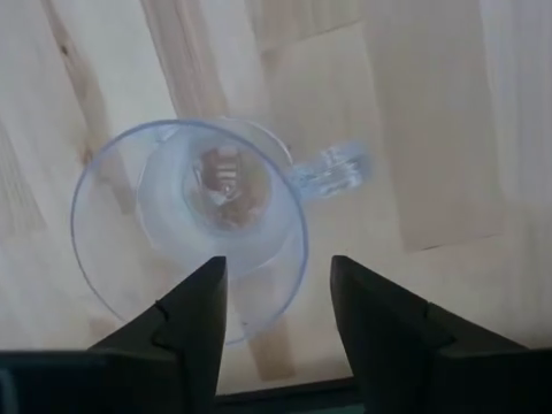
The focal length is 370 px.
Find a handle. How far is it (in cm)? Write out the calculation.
Position in the image: (334, 173)
Endpoints: (293, 186), (367, 157)
Size in the image = √((367 − 293)² + (186 − 157)²) = 79 px
Real size ≈ 3.9 cm
Distance = focal length × real size ÷ size in the image = 370 × 3.9 ÷ 79 = 18.3 cm
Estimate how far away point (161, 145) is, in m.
0.191
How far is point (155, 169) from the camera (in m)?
0.195
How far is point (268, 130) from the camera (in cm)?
18.3
